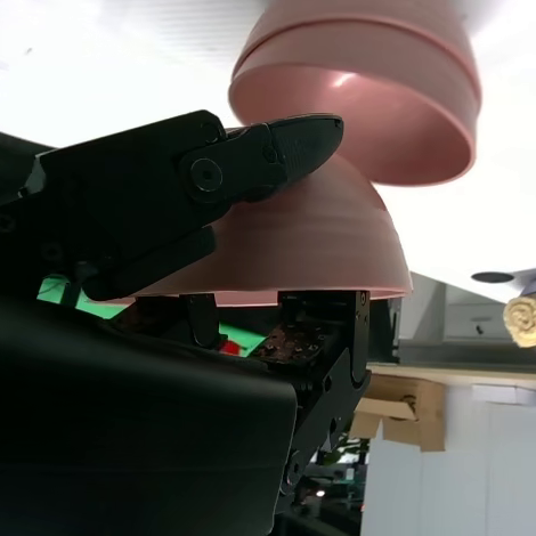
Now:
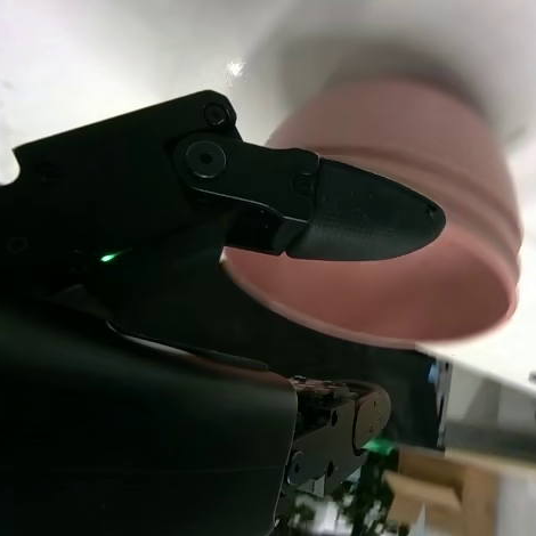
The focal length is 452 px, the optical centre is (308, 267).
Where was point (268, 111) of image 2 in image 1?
[233, 12]
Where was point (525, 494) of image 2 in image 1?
[470, 396]
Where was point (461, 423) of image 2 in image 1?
[412, 342]
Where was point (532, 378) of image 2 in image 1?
[474, 279]
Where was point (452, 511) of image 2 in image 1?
[407, 420]
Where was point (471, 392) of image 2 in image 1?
[419, 314]
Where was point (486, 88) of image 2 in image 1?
out of view
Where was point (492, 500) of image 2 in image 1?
[441, 407]
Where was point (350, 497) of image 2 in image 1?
hidden
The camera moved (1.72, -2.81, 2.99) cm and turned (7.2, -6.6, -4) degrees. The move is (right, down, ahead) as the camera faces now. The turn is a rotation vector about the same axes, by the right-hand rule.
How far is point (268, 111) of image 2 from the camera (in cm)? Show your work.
Same point in image 1: (233, 12)
Lens distortion: small
Without the rotation = (233, 12) rotated by (-7.2, 6.6, 4) degrees = (303, 82)
Shift in x = 303 − 268 = 35 px
Pixels from centre = 303 − 308 = -5 px
Depth = (focal length × move right − pixels from centre × move ahead) ÷ shift = (452 × 1.72 − (-5) × 2.99) ÷ 35 = (777.44 − (-14.95)) ÷ 35 = 792.39 ÷ 35 = 22.6 cm
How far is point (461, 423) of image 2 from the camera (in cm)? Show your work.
Same point in image 1: (412, 342)
Lens distortion: small
Without the rotation = (412, 342) rotated by (-7.2, 6.6, 4) degrees = (465, 415)
Shift in y = 415 − 423 = -8 px, too small to triangulate
Depth by eye ≈ 178.2 cm
